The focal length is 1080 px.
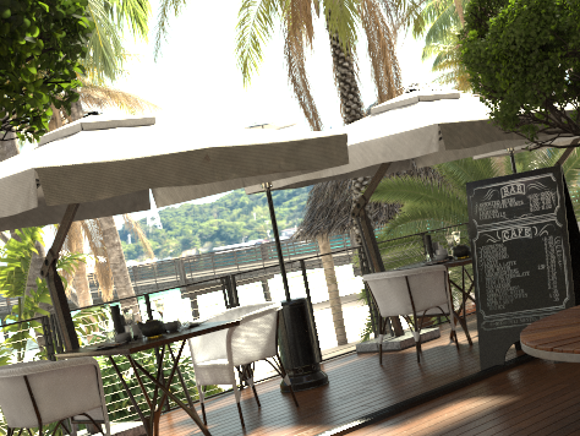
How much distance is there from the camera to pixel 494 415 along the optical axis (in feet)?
20.7

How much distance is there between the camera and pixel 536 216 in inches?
311

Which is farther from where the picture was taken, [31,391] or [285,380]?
[285,380]

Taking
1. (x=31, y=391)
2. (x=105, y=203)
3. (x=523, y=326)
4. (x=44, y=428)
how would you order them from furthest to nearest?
(x=44, y=428) > (x=105, y=203) > (x=523, y=326) > (x=31, y=391)

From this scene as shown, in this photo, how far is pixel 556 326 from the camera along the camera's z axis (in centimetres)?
576

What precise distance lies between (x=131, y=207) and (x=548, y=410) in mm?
4212

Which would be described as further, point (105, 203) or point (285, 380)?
point (105, 203)

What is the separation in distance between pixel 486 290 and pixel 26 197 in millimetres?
3617

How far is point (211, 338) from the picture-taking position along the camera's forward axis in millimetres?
8118

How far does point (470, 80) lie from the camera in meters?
5.18

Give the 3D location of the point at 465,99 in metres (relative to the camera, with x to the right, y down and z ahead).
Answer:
(1.58, -1.06, 9.71)

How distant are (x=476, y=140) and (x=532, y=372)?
194cm

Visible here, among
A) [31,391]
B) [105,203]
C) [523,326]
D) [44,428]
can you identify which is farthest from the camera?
[44,428]

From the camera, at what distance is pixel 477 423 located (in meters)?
6.20

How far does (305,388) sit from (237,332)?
1.26 meters

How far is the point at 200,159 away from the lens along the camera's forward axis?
21.6 feet

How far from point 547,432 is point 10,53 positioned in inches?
177

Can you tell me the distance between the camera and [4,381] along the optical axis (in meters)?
6.66

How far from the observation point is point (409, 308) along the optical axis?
29.6 feet

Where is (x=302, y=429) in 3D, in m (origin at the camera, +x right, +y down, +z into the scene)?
(0.09, 1.38, 7.07)

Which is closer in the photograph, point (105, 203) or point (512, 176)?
point (512, 176)

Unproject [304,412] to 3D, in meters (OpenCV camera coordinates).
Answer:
(0.10, 1.38, 7.70)

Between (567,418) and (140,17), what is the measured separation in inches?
973
